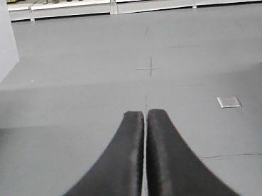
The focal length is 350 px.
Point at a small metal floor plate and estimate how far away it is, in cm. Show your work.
Position in the image: (227, 102)
Edges: (218, 103), (240, 102)
Apparent span = sqrt((240 - 218)^2 + (103 - 102)^2) = 22 px
Real span ≈ 12.3 cm
Distance = focal length * real span / apparent span = 350 * 12.3 / 22 = 195.7 cm
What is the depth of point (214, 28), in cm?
321.6
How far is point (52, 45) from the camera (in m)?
3.155
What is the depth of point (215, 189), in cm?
7.3
